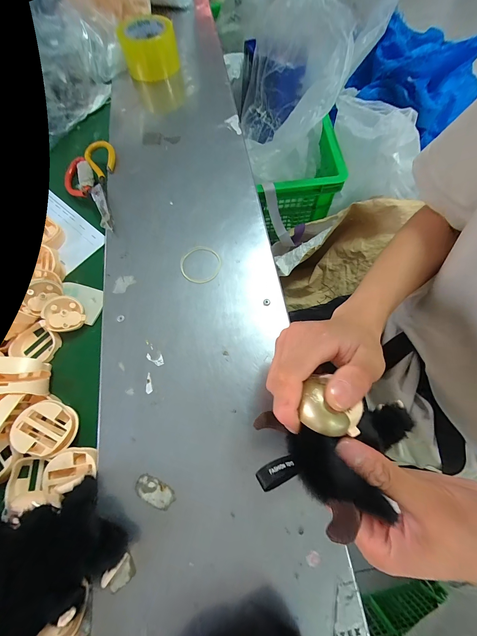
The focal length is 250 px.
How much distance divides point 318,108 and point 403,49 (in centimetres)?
86.3

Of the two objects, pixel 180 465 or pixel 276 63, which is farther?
pixel 276 63

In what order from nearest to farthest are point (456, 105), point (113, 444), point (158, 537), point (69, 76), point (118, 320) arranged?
1. point (158, 537)
2. point (113, 444)
3. point (118, 320)
4. point (69, 76)
5. point (456, 105)

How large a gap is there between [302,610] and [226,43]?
1.369 meters

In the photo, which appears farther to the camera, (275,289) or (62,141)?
(62,141)

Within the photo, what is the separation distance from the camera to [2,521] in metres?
0.249

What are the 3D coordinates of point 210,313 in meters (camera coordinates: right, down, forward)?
(-0.036, -0.006, 0.331)

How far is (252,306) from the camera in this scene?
1.096ft

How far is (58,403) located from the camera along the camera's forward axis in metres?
0.294

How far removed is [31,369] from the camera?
29.7 centimetres

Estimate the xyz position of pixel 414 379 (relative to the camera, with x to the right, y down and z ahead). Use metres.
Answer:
(0.255, 0.090, 0.370)

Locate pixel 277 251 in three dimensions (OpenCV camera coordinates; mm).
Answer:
(114, -196, 751)

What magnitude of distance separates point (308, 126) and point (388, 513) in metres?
0.652

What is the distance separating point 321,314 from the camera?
0.454 meters

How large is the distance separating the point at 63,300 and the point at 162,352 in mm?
159

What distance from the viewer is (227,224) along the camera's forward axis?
1.238 feet

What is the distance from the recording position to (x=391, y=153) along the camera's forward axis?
1.897ft

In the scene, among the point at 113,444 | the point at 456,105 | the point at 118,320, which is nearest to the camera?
the point at 113,444

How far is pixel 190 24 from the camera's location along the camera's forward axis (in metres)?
0.601

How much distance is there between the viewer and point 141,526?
0.822 ft

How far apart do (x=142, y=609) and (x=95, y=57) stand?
2.829 feet

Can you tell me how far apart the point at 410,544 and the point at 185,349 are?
0.253 m

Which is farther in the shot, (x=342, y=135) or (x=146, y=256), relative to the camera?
(x=342, y=135)
